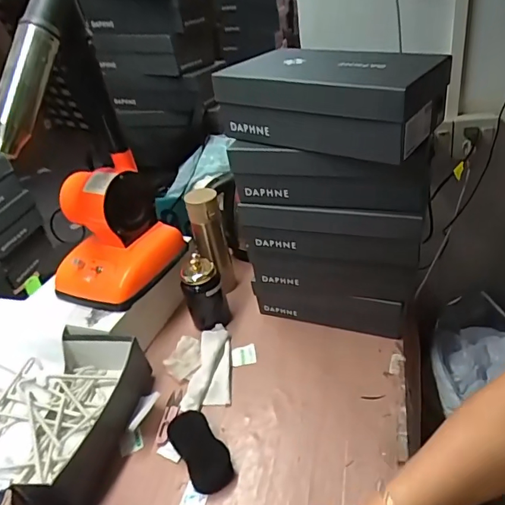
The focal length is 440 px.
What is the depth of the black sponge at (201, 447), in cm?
67.7
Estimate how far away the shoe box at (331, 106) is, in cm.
66.2
